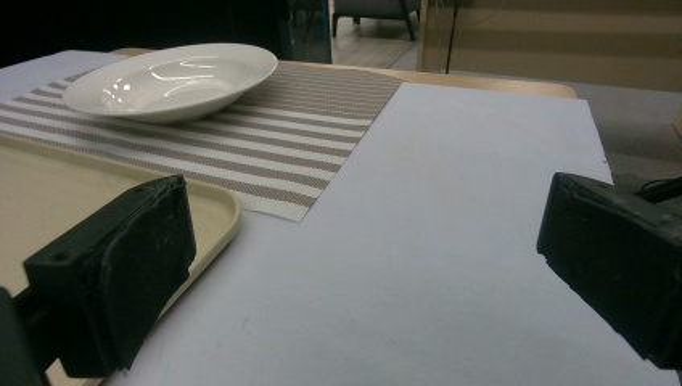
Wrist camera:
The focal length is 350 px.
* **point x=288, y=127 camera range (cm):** 33.3
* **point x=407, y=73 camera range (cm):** 49.4
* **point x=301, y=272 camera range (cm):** 19.3
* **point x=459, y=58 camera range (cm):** 140.2
